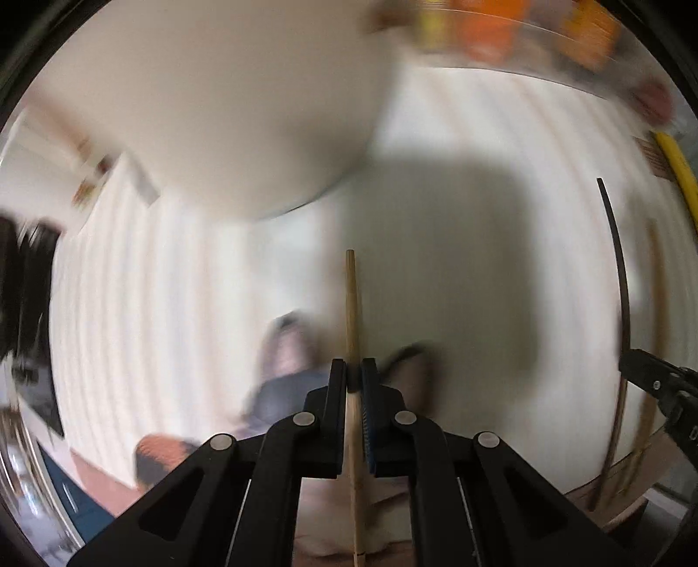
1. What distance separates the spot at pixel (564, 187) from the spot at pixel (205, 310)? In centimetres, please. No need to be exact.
It's about 22cm.
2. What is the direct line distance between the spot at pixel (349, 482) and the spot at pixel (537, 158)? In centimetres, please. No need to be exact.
They're about 21cm apart.
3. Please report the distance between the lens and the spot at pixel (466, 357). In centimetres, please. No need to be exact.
11cm from the camera.
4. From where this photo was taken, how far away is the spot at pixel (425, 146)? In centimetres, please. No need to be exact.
I'd say 13cm.
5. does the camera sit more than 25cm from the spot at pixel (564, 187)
No
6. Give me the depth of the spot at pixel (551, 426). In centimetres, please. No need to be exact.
About 10cm from the camera.
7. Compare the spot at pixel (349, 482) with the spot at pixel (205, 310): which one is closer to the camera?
The spot at pixel (349, 482) is nearer the lens.
